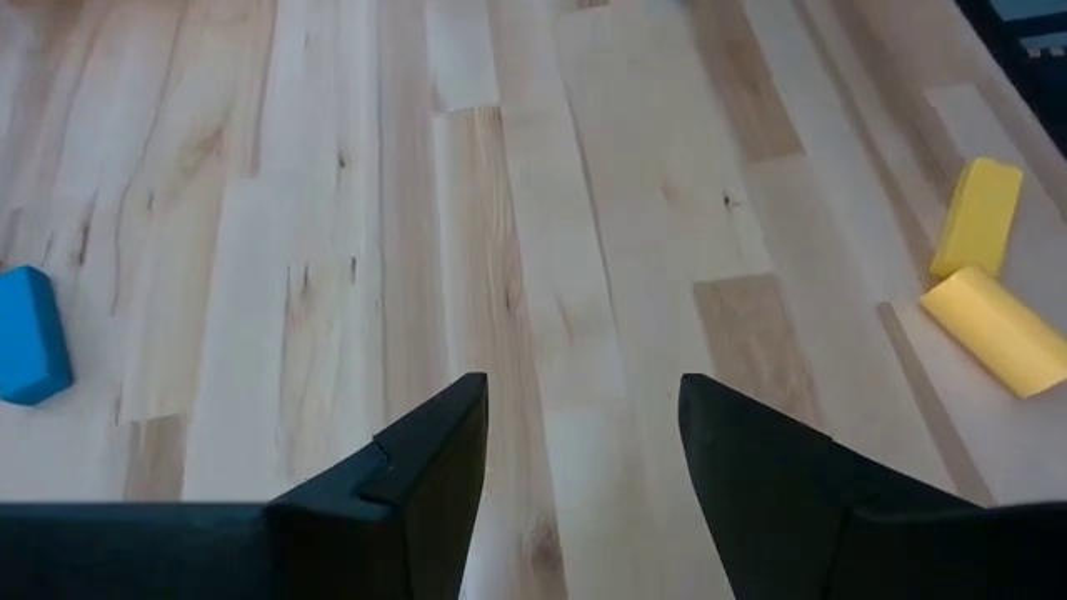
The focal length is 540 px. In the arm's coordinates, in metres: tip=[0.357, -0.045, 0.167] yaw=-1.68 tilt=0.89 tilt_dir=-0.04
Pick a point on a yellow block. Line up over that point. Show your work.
Yellow block: pixel (1017, 344)
Spot straight below the gripper: (594, 523)
Error right in the picture ≈ 0.191 m
Error up in the picture ≈ 0.067 m
Picture right, in the arm's axes = (cos(yaw), sin(yaw)) = (cos(-1.68), sin(-1.68)) = (-0.109, -0.994)
Picture up, in the arm's axes = (-sin(yaw), cos(yaw)) = (0.994, -0.109)
Move = error right * picture right + error up * picture up = 0.191 * (-0.109, -0.994) + 0.067 * (0.994, -0.109) = (0.046, -0.197) m
Target = tip + move = (0.357, -0.045) + (0.046, -0.197) = (0.403, -0.242) m
Length of the move = sqrt(0.046^2 + (-0.197)^2) = 0.202 m
Lined up already (within 0.02 m)? 0.202 >= 0.02, so no
